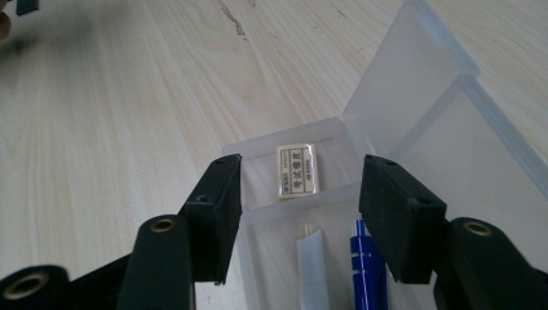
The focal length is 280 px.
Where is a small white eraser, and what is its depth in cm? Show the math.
Position in the image: (297, 162)
Edges: (295, 145), (299, 195)
Size in the image = sqrt((299 - 295)^2 + (195 - 145)^2) = 50 px
True size: about 2.9 cm
Depth = focal length * true size / size in the image = 280 * 2.9 / 50 = 16.2 cm
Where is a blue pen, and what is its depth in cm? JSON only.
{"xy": [367, 261], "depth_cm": 13.3}
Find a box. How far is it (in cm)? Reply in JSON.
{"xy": [423, 119], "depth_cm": 10.5}
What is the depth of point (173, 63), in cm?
23.2
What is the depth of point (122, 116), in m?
0.211
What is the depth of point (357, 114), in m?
0.168
